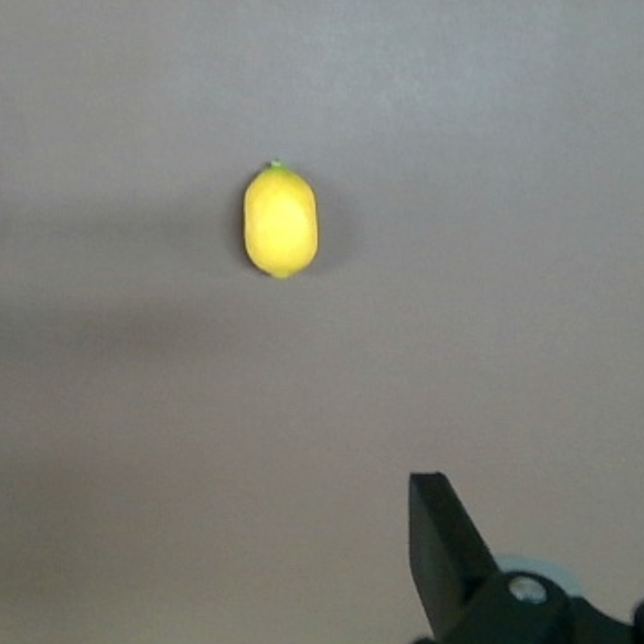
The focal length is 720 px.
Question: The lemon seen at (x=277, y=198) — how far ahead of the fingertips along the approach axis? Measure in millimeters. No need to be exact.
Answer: about 388 mm

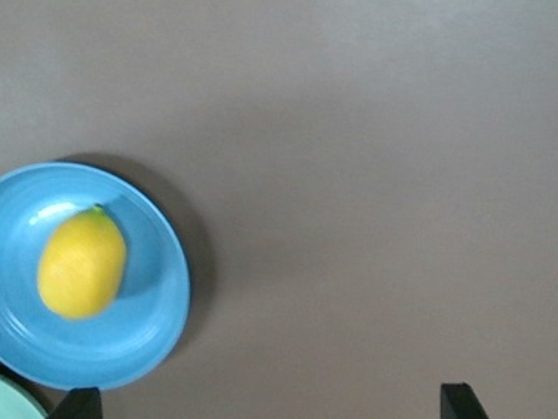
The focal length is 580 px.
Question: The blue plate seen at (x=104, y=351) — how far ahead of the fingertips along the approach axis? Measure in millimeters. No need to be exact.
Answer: about 317 mm

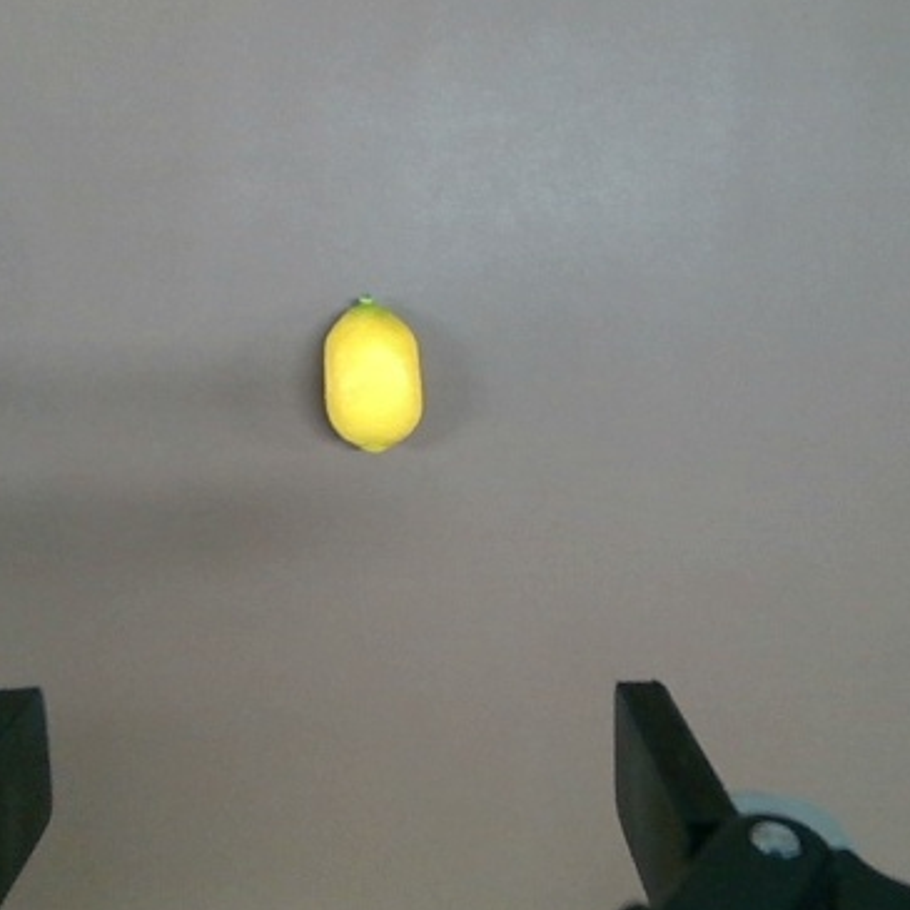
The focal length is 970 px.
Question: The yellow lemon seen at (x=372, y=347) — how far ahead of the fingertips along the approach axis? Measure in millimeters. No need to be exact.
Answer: about 394 mm

